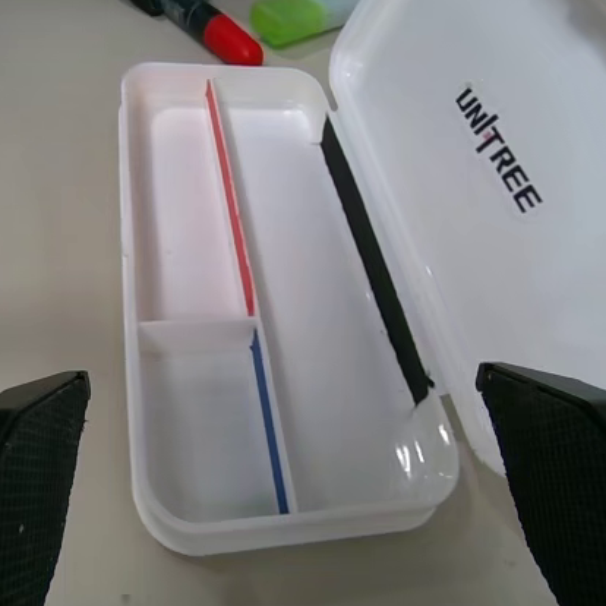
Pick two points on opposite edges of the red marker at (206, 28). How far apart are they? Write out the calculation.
Physical span ≈ 1.6 cm
Edge pixels: (198, 39), (220, 12)
Span in the image = √((220 − 198)² + (39 − 12)²) = 35 px
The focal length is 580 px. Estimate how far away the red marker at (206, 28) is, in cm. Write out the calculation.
Distance = focal length × physical span / span in the image = 580 × 1.6 / 35 = 26.5 cm
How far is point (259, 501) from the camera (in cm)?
15.7
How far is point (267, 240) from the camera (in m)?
0.213
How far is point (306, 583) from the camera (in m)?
0.147
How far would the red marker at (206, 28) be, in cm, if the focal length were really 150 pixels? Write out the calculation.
Distance = focal length × physical span / span in the image = 150 × 1.6 / 35 = 6.9 cm
